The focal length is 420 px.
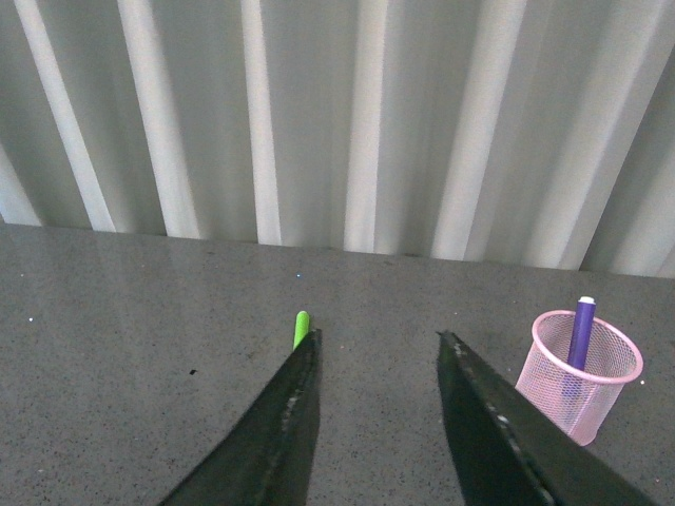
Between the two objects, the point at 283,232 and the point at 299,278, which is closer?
the point at 299,278

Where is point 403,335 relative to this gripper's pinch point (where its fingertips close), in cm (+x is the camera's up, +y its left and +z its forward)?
(-7.3, -7.3, 41.7)

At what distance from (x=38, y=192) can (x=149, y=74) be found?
1.062ft

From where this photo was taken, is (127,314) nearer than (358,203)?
Yes

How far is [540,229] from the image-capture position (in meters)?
0.665

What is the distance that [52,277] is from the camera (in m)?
0.593

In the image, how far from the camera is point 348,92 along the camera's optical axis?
1.887 feet

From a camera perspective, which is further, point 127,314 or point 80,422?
point 127,314

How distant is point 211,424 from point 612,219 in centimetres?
64.6

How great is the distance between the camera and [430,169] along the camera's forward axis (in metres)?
0.629

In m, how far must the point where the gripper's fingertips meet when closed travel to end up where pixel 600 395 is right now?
0.343

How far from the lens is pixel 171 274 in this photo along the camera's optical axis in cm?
61.4

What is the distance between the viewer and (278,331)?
514 millimetres

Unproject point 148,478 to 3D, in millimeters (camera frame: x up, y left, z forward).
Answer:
(-183, 158, 349)

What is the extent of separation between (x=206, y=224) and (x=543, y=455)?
691 mm

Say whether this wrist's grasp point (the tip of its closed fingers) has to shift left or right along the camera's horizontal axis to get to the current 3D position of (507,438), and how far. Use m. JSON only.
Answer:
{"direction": "right", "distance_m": 0.018}

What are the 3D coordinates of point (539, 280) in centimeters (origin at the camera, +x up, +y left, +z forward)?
(-3.3, -30.9, 64.1)

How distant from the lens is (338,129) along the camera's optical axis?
2.001 ft

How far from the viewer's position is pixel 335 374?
457mm

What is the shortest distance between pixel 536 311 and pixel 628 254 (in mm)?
232

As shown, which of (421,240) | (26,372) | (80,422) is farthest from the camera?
(421,240)

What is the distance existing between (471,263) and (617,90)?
300 mm

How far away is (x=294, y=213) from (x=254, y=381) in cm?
30.0

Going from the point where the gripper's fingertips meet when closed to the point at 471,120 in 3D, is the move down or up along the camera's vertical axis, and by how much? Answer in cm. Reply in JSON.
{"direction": "up", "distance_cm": 20.6}

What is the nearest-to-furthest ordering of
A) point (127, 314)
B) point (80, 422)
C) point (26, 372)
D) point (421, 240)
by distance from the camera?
point (80, 422), point (26, 372), point (127, 314), point (421, 240)

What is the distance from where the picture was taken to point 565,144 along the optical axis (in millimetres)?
593

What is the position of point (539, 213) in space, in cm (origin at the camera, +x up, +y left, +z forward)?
(7.2, -31.7, 65.8)
